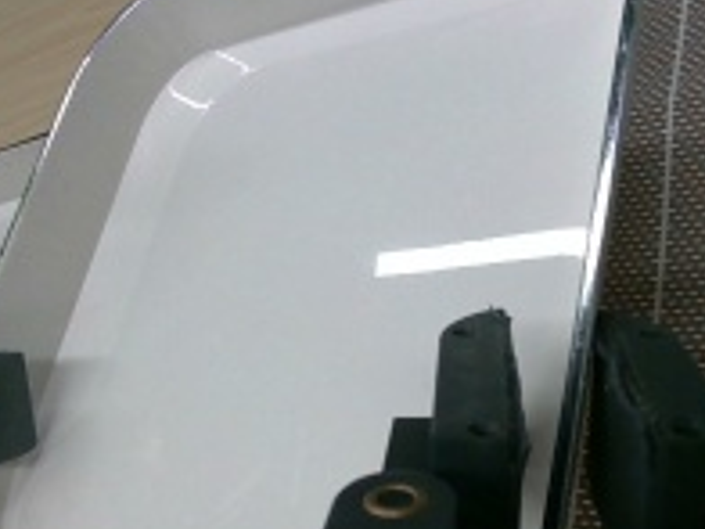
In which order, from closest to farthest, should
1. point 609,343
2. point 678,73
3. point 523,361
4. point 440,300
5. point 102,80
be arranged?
1. point 609,343
2. point 523,361
3. point 440,300
4. point 678,73
5. point 102,80

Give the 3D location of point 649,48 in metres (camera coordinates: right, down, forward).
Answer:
(0.070, -0.051, 0.180)

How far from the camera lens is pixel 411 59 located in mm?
180

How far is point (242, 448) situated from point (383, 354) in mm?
37

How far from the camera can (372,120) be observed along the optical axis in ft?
0.59

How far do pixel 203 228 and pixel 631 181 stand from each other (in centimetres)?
10.2

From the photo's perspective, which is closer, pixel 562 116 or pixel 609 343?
pixel 609 343

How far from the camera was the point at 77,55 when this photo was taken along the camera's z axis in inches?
15.25

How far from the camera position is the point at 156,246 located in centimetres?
20.7

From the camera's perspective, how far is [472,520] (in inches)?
2.85

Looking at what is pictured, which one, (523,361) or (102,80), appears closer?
(523,361)

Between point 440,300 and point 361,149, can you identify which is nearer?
point 440,300

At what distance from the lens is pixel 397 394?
135mm

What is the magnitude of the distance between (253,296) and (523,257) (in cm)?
7.1

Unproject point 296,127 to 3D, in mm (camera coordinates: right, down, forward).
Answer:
(-12, -32, 195)

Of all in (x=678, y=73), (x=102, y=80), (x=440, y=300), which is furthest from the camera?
(x=102, y=80)

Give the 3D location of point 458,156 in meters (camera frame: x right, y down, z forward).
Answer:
(0.022, -0.022, 0.158)

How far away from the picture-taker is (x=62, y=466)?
0.616ft

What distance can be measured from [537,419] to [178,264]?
0.12 metres

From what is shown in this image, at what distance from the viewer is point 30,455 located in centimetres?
19.4

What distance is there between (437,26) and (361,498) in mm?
134

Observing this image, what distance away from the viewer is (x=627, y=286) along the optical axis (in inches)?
6.13

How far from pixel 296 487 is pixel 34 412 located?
0.09m
